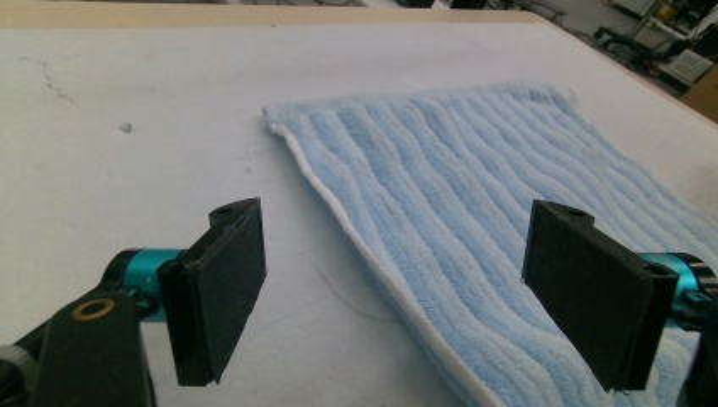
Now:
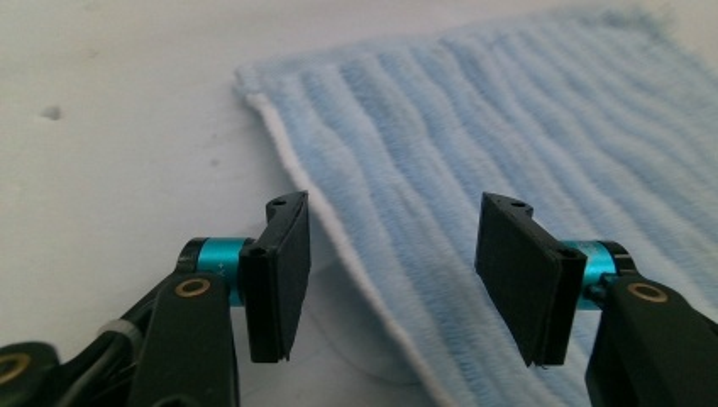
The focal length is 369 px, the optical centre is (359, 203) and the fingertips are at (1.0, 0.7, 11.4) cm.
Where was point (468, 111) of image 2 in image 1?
[430, 149]
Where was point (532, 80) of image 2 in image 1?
[476, 132]
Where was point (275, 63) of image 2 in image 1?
[291, 105]
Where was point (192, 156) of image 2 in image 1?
[231, 164]
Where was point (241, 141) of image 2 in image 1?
[266, 157]
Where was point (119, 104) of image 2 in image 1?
[175, 125]
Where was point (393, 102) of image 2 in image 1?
[377, 138]
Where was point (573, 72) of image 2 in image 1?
[505, 129]
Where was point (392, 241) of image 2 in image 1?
[377, 229]
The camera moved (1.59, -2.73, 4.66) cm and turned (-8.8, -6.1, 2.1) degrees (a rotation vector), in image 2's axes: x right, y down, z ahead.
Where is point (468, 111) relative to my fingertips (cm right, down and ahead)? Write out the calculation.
In image 1: (430, 149)
Lens distortion: small
Corrected for the turn = (430, 149) rotated by (8.8, 6.1, -2.1) degrees = (472, 83)
Disparity in y = 83 - 111 = -28 px
Pixels from centre = 83 - 203 = -120 px
Depth = (focal length * move down - pixels from centre * move ahead) / disparity = (369 * (-2.73) - (-120) * 4.66) / (-28) = (-1007.37 - (-559.2)) / (-28) = -448.17 / (-28) = 16.0 cm
Right of the camera = (x - centre x) * depth / focal length = (468 - 359) * 16.0 / 369 = 4.7 cm
Down from the camera = (y - centre y) * depth / focal length = (111 - 203) * 16.0 / 369 = -4.0 cm
From the fingertips = (right, down, depth) - fingertips = (4.7, -4.0, 16.0) - (1.0, 0.7, 11.4) = (3.7, -4.7, 4.6) cm
Would the fingertips close on that exact spot? no
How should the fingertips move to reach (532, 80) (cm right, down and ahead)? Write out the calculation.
In image 1: (476, 132)
Lens distortion: small
Corrected for the turn = (476, 132) rotated by (8.8, 6.1, -2.1) degrees = (523, 61)
Disparity in y = 61 - 80 = -19 px
Pixels from centre = 61 - 203 = -142 px
Depth = (focal length * move down - pixels from centre * move ahead) / disparity = (369 * (-2.73) - (-142) * 4.66) / (-19) = (-1007.37 - (-661.72)) / (-19) = -345.65 / (-19) = 18.2 cm
Right of the camera = (x - centre x) * depth / focal length = (532 - 359) * 18.2 / 369 = 8.5 cm
Down from the camera = (y - centre y) * depth / focal length = (80 - 203) * 18.2 / 369 = -6.1 cm
From the fingertips = (right, down, depth) - fingertips = (8.5, -6.1, 18.2) - (1.0, 0.7, 11.4) = (7.5, -6.8, 6.8) cm
Would the fingertips close on that exact spot? no
